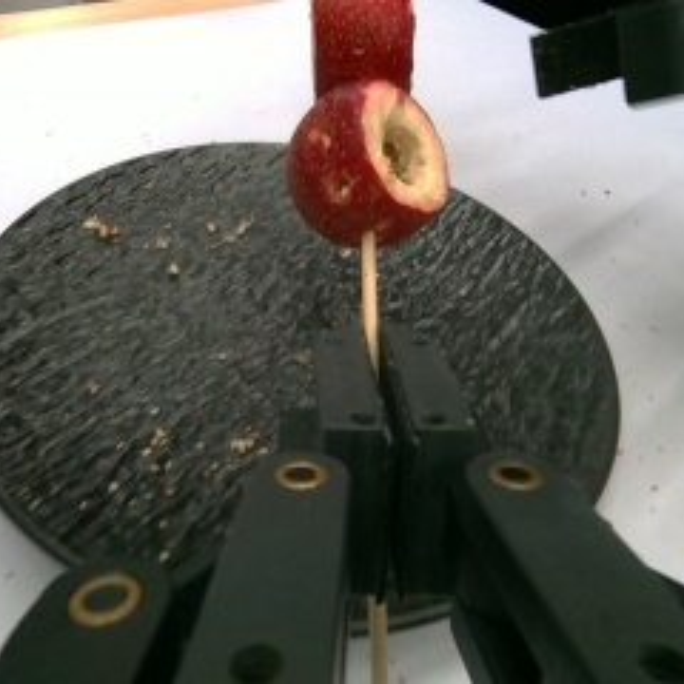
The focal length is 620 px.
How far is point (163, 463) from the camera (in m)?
0.17
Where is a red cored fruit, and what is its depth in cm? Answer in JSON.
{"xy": [369, 178], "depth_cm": 9.6}
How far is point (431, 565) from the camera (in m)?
0.08
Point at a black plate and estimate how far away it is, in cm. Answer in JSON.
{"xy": [129, 337], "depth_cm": 19.8}
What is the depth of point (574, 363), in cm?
20.4
